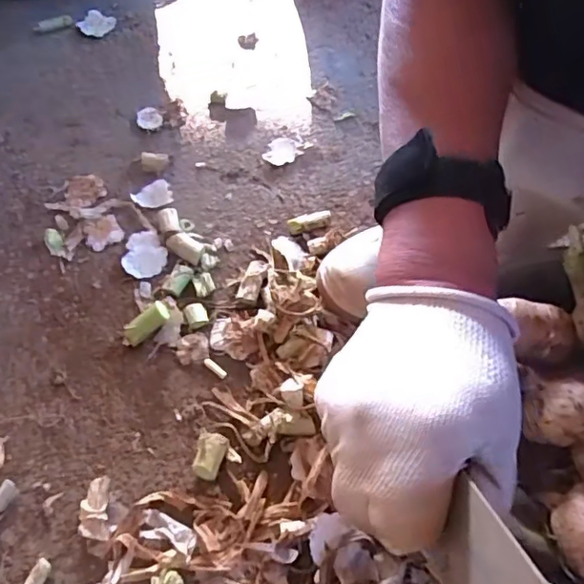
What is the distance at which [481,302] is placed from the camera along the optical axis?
0.246 m

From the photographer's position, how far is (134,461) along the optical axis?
434 mm

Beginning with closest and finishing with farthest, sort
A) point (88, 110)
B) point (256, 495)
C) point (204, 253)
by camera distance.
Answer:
point (256, 495), point (204, 253), point (88, 110)

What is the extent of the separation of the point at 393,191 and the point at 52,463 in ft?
1.134

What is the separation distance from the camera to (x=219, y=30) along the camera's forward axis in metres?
0.723

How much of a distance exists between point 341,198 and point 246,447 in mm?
288

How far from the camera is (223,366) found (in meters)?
0.478

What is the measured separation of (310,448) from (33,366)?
0.826 feet

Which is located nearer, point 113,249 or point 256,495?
point 256,495

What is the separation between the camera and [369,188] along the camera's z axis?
0.602 metres

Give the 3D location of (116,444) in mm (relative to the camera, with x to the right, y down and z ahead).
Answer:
(-147, 125, 438)

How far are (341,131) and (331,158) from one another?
5.0 centimetres

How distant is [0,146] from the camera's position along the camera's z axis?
1.939ft

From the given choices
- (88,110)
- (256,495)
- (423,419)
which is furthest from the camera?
(88,110)

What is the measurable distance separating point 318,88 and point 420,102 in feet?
1.405

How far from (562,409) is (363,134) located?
1.326 feet

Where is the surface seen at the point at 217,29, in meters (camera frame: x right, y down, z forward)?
(-0.107, -0.364, 0.725)

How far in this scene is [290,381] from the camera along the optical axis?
451 millimetres

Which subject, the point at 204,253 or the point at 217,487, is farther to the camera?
the point at 204,253

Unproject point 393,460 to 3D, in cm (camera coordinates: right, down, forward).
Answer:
(3.5, 6.1, 20.8)

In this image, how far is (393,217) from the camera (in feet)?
0.906

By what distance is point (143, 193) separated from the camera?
570 mm
